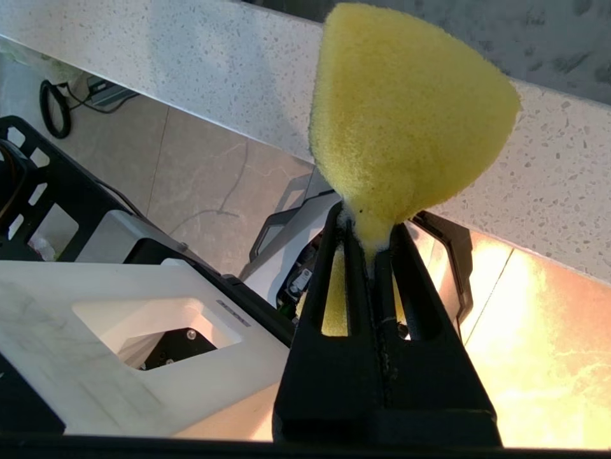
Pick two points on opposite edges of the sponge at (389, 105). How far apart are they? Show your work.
True size ~ 5.3 cm
Opposite edges: (317, 168), (464, 43)
Apparent size = sqrt((464 - 317)**2 + (168 - 43)**2) = 193 px
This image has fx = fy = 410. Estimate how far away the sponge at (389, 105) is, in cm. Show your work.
Depth = focal length * true size / apparent size = 410 * 5.3 / 193 = 11.3 cm
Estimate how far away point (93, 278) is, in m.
0.285
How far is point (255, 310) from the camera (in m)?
0.449
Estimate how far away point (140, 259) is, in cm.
43.6
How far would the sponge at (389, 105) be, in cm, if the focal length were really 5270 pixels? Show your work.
Depth = focal length * true size / apparent size = 5270 * 5.3 / 193 = 144.7 cm
